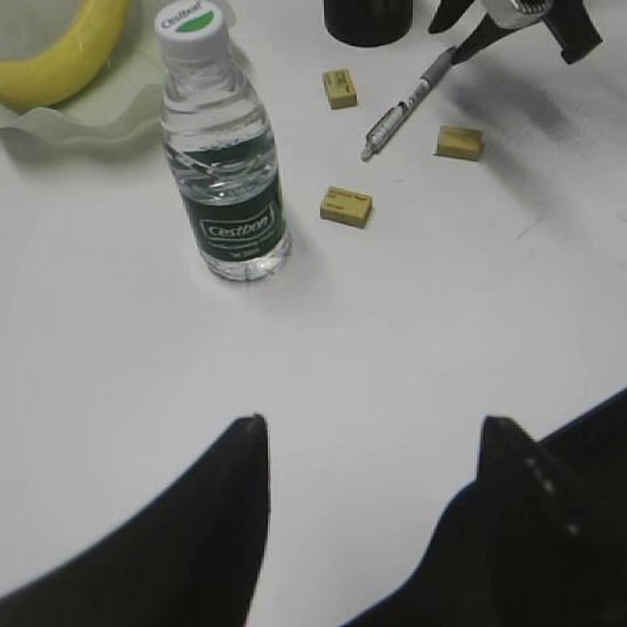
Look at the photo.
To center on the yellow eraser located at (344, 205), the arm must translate left.
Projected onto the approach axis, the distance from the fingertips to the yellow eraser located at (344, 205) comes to 13 inches.
